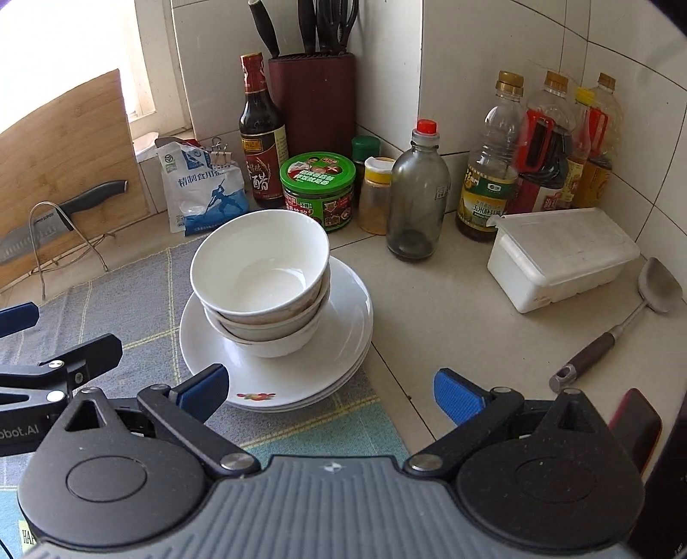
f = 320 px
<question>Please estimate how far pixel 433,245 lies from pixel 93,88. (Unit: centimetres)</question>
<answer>55.1 centimeters</answer>
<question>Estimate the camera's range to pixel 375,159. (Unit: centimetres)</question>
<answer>39.7 centimeters</answer>
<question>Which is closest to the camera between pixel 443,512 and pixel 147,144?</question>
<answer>pixel 443,512</answer>
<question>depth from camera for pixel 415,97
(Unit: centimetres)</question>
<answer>32.6 centimeters</answer>
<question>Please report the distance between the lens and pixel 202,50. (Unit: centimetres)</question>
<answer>36.9 centimeters</answer>
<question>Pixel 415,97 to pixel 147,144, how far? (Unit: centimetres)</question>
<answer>42.9 centimeters</answer>
